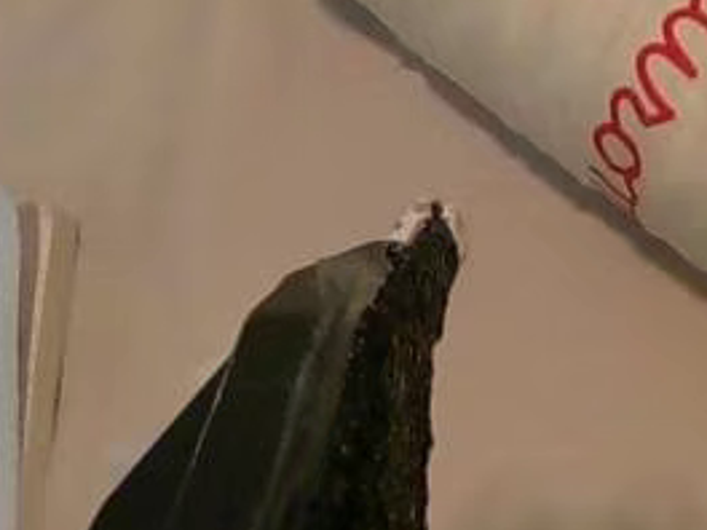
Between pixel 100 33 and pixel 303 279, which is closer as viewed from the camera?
pixel 303 279

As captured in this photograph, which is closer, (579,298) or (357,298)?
(357,298)

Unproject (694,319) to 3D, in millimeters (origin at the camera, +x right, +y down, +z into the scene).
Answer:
(119, 20, 367)

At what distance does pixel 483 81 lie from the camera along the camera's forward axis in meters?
0.39

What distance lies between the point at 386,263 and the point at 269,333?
1.4 cm

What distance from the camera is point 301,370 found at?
76mm

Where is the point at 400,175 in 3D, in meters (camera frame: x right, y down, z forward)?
(0.019, -0.036, 0.430)

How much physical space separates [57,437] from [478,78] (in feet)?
0.66

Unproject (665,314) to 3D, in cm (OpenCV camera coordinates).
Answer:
(10.9, 1.8, 37.1)

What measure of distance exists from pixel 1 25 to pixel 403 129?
0.22 m

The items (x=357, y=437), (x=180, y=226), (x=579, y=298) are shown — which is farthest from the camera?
(x=180, y=226)

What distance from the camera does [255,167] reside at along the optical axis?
0.45 m

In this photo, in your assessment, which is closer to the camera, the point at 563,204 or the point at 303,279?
the point at 303,279

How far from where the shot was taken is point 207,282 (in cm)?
43.2

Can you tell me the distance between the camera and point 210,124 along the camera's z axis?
469mm

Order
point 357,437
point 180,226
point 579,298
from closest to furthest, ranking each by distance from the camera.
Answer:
point 357,437 < point 579,298 < point 180,226

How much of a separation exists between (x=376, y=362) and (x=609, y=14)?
0.28m

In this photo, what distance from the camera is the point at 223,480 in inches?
2.75

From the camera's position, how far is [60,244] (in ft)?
1.47

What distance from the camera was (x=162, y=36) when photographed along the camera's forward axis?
0.50 metres

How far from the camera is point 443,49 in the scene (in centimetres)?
39.8

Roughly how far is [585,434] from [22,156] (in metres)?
0.28
